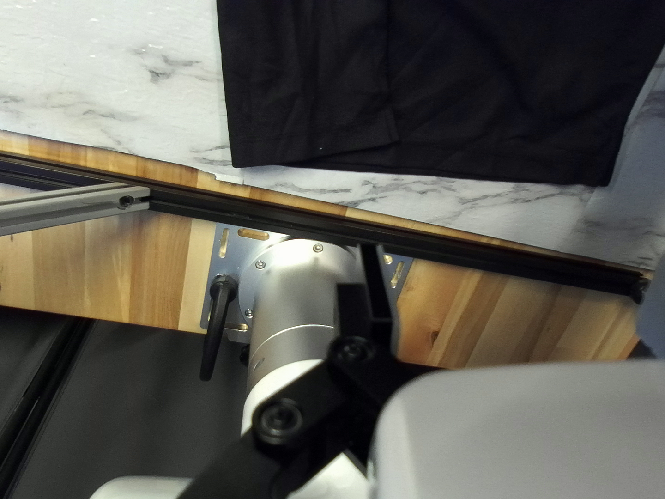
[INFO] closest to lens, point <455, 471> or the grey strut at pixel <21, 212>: point <455, 471>
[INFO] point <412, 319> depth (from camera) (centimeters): 51.0
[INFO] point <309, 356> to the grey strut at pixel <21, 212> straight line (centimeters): 21.8
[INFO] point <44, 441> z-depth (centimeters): 70.6
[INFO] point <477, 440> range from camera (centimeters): 6.9
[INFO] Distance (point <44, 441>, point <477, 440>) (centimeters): 82.2
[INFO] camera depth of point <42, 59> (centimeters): 35.0
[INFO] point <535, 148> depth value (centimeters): 42.0
